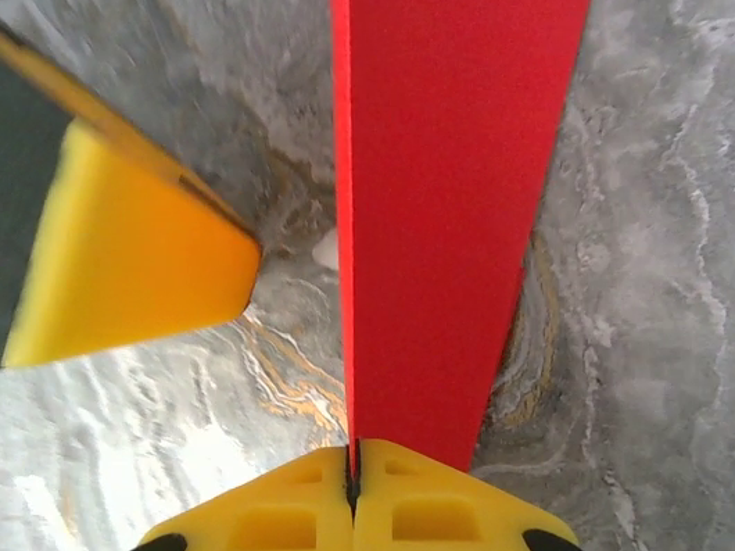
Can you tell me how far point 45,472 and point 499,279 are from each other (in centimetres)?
14.4

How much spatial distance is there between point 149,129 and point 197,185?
73 millimetres

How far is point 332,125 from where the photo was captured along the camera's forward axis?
144 mm

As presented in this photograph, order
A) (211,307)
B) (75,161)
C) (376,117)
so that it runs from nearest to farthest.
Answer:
1. (75,161)
2. (211,307)
3. (376,117)

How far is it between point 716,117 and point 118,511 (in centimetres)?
17.3

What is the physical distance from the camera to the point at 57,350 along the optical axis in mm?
76

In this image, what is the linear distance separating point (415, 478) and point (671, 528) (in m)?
0.06

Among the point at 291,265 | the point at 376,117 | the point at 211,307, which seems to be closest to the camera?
the point at 211,307

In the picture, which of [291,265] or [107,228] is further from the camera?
[291,265]

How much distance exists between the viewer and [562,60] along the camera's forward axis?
0.12m

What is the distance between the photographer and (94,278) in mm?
77

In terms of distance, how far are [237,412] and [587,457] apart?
0.269 feet

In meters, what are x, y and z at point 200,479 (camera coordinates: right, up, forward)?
(-0.043, -0.053, 0.138)

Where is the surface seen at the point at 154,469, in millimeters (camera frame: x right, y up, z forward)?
(-58, -53, 144)

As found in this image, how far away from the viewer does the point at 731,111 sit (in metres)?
0.11

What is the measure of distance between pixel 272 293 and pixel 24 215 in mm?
74

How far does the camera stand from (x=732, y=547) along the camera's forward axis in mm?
97

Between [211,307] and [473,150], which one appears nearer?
[211,307]

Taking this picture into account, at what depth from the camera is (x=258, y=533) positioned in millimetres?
73

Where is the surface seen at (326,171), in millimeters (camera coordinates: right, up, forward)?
(-11, 27, 142)

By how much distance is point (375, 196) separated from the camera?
115 millimetres

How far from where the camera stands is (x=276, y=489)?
2.94 inches

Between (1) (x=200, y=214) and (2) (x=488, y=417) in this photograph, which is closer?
(1) (x=200, y=214)
